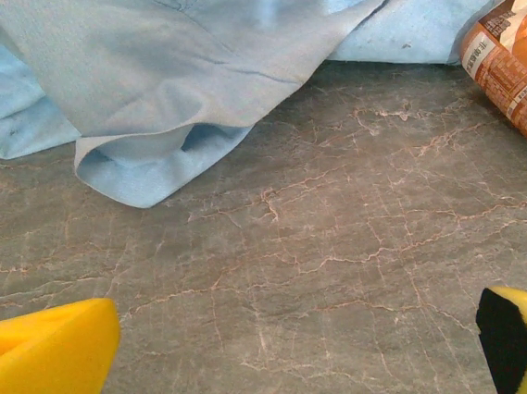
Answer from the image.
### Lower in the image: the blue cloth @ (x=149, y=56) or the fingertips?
The fingertips

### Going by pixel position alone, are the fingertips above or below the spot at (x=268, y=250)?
Below

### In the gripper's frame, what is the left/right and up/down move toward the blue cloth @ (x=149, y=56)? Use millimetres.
Left by 76 mm and up by 45 mm

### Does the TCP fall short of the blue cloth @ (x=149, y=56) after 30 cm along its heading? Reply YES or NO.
NO

